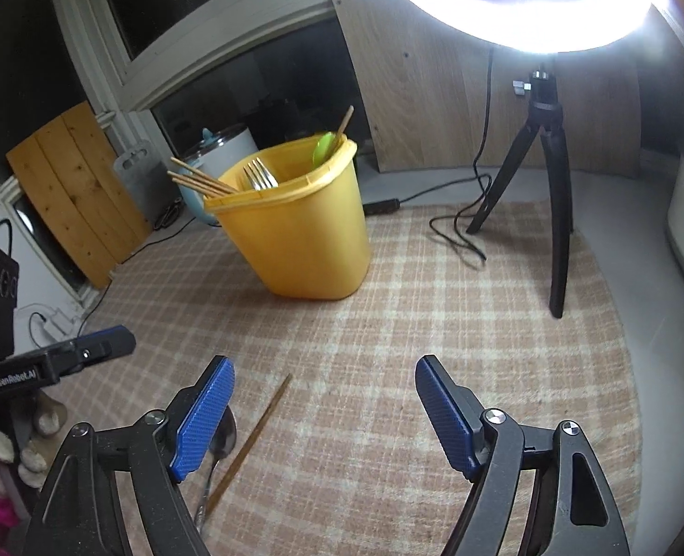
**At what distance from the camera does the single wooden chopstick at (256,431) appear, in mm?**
213 mm from the camera.

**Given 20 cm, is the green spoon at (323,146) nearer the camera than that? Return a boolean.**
False

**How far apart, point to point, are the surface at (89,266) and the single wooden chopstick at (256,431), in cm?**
I'd say 60.5 cm.

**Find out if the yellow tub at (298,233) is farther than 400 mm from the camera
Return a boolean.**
False

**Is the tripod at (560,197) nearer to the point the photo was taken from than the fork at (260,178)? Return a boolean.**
True

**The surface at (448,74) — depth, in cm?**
Close to 34.1 cm.

